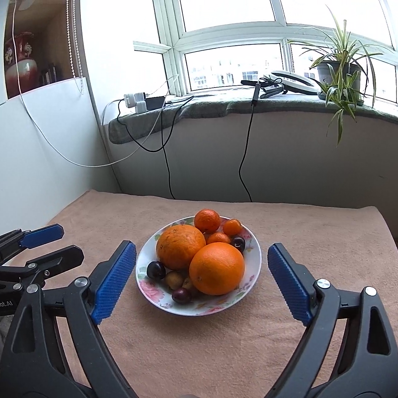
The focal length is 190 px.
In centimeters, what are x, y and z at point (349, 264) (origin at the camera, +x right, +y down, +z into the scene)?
(22.9, 10.1, 20.6)

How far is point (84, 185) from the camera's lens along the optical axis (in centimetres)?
55.5

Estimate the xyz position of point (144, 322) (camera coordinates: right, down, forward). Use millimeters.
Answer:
(-70, 162, 201)

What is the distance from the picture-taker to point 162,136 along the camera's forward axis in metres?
0.508

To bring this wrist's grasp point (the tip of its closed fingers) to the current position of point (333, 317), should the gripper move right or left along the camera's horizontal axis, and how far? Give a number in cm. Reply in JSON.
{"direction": "right", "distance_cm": 5.0}

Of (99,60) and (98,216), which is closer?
(98,216)

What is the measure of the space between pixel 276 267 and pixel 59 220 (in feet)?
1.863

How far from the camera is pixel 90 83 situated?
0.484m

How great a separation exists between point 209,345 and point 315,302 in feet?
0.545

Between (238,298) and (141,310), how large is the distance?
133 mm

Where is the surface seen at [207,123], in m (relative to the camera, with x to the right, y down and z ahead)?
(0.020, -0.191, 0.449)

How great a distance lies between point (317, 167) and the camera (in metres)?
0.410

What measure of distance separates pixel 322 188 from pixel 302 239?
0.813ft

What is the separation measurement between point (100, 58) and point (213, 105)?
0.505 m

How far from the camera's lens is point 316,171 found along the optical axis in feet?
1.366

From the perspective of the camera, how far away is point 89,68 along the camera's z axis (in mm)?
459

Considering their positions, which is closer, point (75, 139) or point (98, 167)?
point (75, 139)

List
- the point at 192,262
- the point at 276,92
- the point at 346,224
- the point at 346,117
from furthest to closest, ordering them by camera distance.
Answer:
1. the point at 276,92
2. the point at 346,117
3. the point at 346,224
4. the point at 192,262

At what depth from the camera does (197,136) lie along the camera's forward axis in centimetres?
47.7

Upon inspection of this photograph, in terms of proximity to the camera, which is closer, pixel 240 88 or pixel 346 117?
pixel 346 117

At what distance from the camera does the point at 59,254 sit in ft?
0.375

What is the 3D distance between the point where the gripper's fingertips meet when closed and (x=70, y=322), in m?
0.098

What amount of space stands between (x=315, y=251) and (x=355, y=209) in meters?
0.155

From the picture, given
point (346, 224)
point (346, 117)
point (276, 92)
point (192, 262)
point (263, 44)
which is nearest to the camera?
point (192, 262)

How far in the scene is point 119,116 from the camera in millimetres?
563

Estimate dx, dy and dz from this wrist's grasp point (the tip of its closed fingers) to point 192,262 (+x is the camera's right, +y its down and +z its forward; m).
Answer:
(-0.009, 0.040, 0.078)

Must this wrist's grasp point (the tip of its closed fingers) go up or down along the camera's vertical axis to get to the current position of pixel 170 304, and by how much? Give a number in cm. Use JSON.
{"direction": "down", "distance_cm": 9.6}
